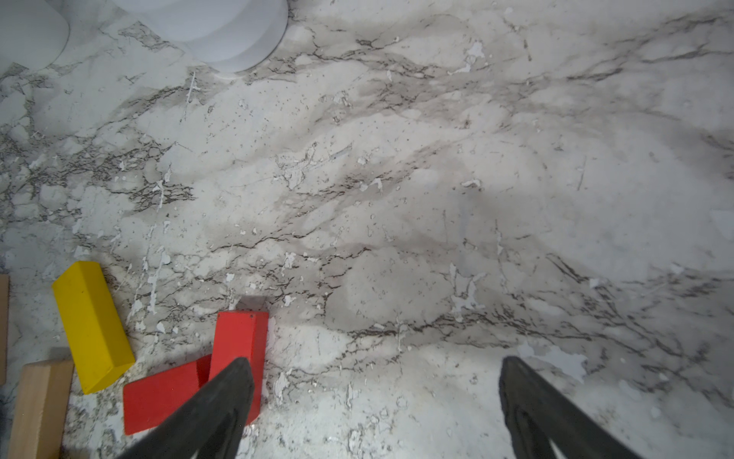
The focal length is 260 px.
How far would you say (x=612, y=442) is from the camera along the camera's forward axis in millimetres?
61

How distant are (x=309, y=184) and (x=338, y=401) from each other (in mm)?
135

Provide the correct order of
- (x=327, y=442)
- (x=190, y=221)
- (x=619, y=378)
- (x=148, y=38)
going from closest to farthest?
1. (x=619, y=378)
2. (x=327, y=442)
3. (x=190, y=221)
4. (x=148, y=38)

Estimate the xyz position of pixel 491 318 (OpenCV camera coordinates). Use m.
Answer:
(0.071, 0.049, 0.148)

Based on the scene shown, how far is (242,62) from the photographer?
214 mm

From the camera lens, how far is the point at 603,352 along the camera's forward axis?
0.13 m

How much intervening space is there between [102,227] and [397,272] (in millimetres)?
261

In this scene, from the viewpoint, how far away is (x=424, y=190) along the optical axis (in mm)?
171

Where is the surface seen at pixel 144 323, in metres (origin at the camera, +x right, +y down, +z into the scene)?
(-0.173, 0.069, 0.198)

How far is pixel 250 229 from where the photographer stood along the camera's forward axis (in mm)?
193

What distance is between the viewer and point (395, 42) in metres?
0.20

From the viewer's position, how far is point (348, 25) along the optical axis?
8.27 inches

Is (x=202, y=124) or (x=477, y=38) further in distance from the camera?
(x=202, y=124)

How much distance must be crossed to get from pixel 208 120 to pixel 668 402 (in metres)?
0.34

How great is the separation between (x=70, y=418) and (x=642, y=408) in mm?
373

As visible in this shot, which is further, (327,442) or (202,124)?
(202,124)

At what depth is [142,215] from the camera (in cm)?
21.8
